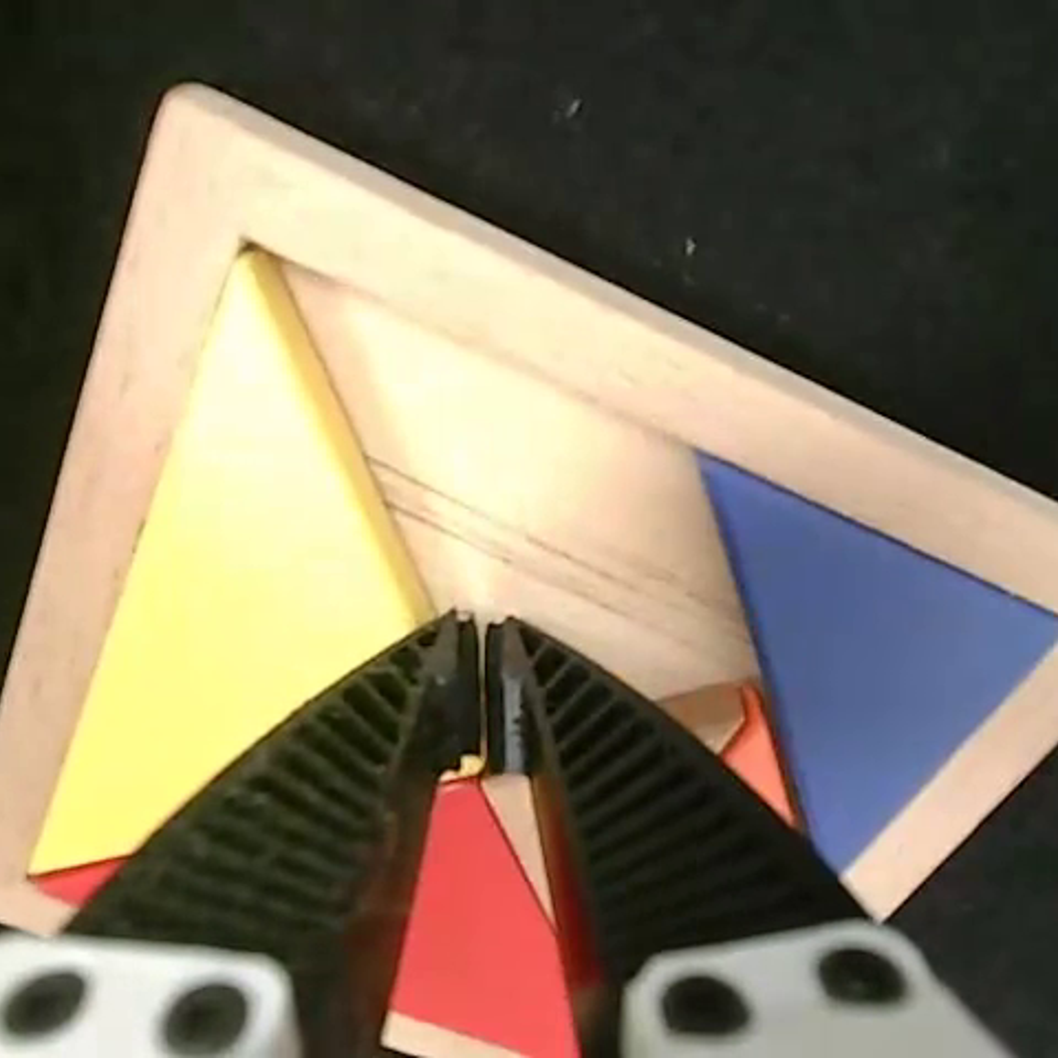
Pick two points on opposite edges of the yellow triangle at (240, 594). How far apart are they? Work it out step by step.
Physical span ≈ 3.1 cm
Edge pixels: (134, 559), (387, 644)
Span in the image = √((387 - 134)² + (644 - 559)²) = 267 px
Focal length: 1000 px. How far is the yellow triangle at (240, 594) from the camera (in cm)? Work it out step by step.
Distance = focal length × physical span / span in the image = 1000 × 3.1 / 267 = 11.6 cm
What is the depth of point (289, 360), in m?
0.106
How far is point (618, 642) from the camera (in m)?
0.128
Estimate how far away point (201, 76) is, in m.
0.099
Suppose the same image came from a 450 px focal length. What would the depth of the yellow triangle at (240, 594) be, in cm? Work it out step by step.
Distance = focal length × physical span / span in the image = 450 × 3.1 / 267 = 5.2 cm
